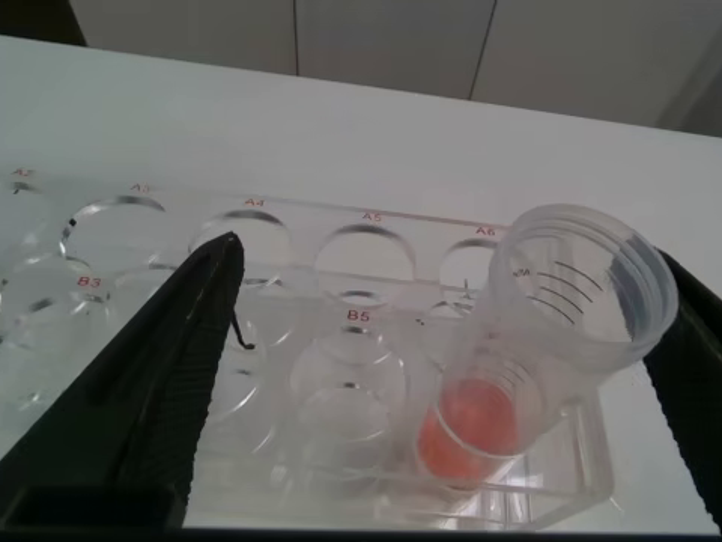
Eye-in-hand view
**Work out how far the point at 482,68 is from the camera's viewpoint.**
Depth: 0.919 m.

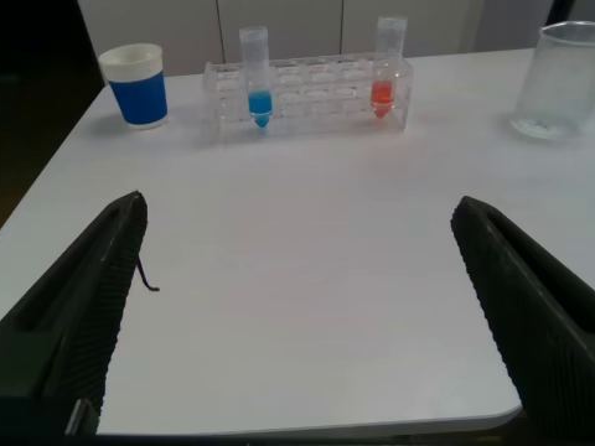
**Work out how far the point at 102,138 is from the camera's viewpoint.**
Depth: 0.502 m.

